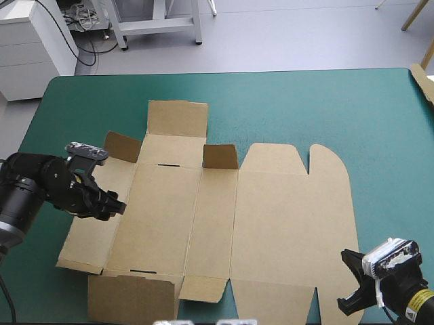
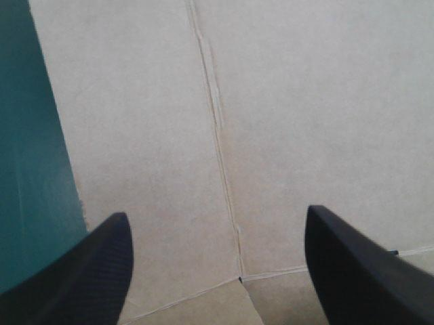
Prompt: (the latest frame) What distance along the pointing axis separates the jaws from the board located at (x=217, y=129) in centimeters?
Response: approximately 13.6 centimetres

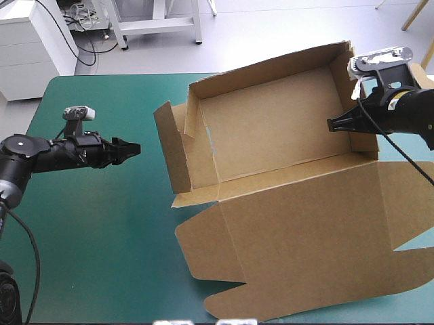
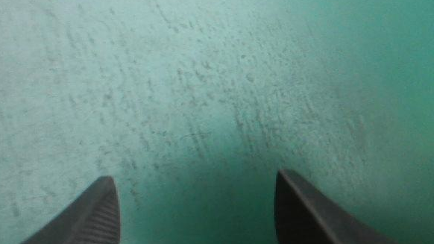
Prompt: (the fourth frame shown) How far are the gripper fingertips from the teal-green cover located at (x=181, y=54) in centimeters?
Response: approximately 24.2 centimetres

